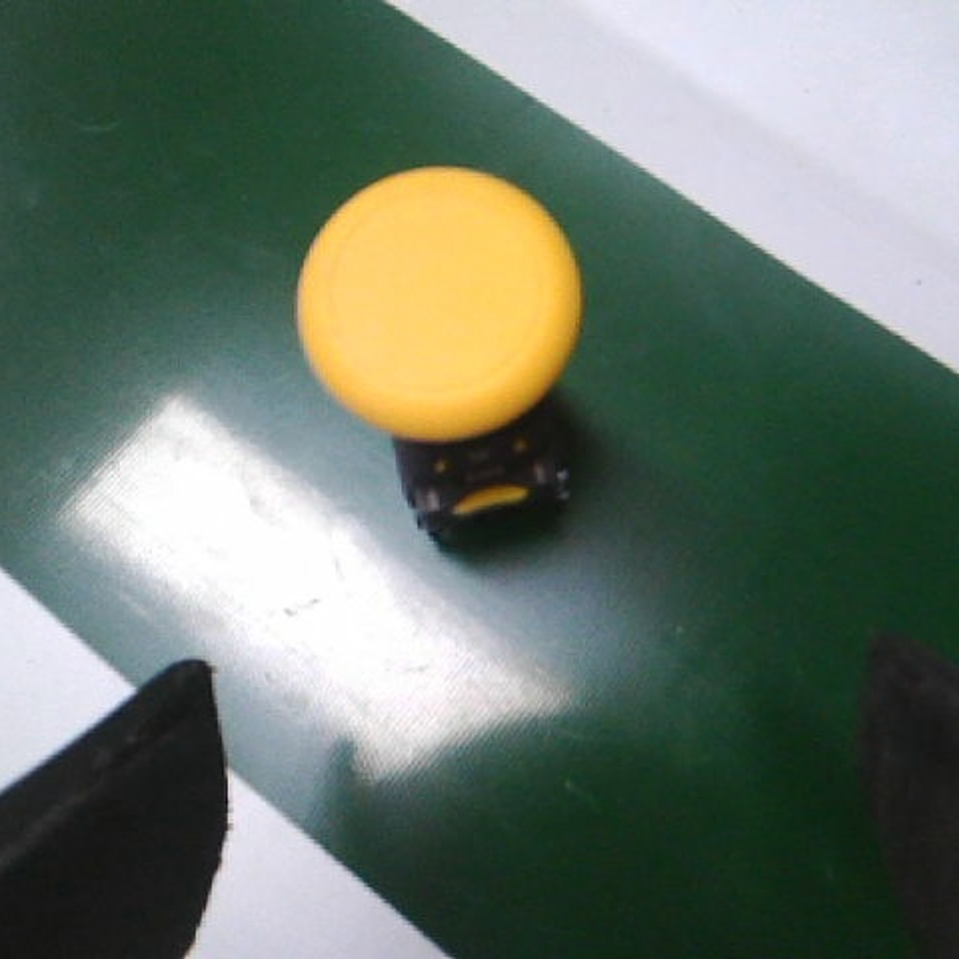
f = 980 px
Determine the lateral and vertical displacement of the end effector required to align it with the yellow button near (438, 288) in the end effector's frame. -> Shift 1.5 cm left and 4.6 cm up.
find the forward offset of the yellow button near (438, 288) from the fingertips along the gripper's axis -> About 3.0 cm, forward only.
